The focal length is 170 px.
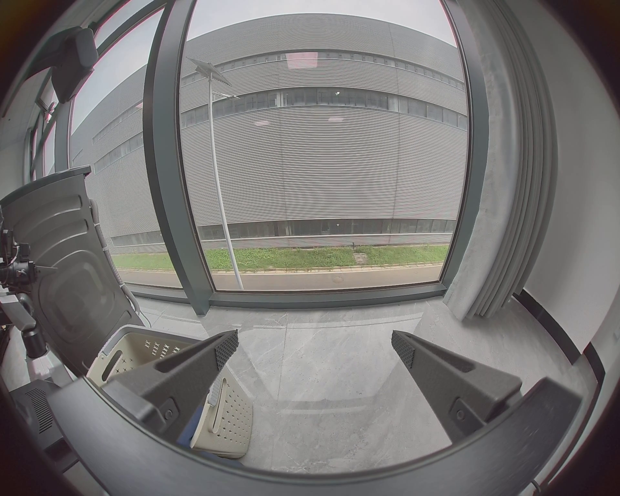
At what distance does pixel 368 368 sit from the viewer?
0.545 m

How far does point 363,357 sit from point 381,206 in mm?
662

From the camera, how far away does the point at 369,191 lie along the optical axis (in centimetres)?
70.2

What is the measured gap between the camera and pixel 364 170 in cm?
66.1

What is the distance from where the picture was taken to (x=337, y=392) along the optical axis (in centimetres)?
47.2

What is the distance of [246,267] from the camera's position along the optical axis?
2.811ft

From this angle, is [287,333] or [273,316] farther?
[273,316]

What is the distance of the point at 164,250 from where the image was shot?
798mm

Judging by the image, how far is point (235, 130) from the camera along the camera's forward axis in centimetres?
57.5

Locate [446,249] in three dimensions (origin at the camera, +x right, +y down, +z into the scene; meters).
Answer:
(0.810, 0.008, 0.837)

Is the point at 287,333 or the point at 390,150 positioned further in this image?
the point at 287,333

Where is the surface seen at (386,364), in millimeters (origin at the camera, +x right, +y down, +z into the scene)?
(301, 465, 550)

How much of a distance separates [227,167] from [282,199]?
28.2cm

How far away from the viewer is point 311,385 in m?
0.501

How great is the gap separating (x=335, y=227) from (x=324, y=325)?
1.539ft

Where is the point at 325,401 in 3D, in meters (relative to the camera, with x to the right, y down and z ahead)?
(0.053, 0.522, 0.445)

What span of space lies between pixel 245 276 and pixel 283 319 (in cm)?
31.0

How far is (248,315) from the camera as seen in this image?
2.691ft

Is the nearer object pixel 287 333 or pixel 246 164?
pixel 246 164

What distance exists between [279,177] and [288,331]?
69.5cm

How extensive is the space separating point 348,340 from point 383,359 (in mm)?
172
